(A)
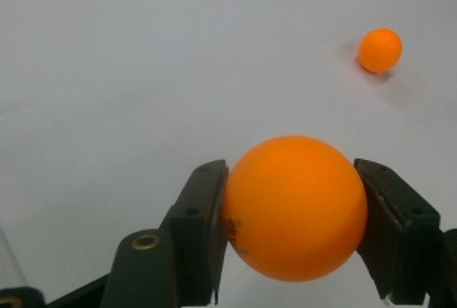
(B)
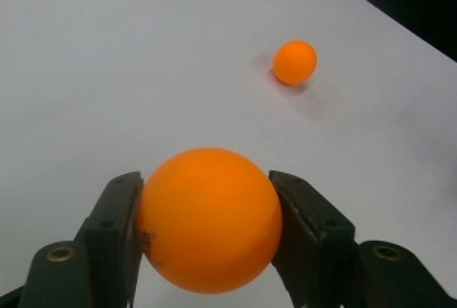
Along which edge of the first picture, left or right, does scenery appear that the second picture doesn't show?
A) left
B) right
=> A
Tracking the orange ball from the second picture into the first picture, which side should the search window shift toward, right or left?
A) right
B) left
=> A
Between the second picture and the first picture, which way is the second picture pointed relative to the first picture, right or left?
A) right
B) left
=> A
